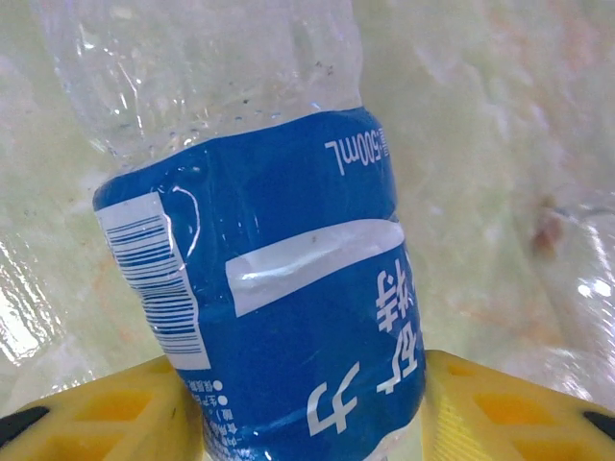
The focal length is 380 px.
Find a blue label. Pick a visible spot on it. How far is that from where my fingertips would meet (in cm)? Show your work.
Where the fingertips would meet: pixel (311, 348), depth ≈ 9.5 cm
Blue label: pixel (269, 288), depth ≈ 6.6 cm
Forward = object depth - fingertip depth = 6.6 - 9.5 = -2.9 cm
Right of the fingertips ≈ -0.8 cm
Down from the fingertips ≈ -2.0 cm
Straight-line distance = sqrt(forward^2 + right^2 + down^2) = sqrt((-2.9)^2 + (-0.8)^2 + (-2.0)^2) = 3.6 cm
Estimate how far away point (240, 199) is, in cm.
6.5
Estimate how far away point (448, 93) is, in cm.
17.3
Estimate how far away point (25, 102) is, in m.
0.121
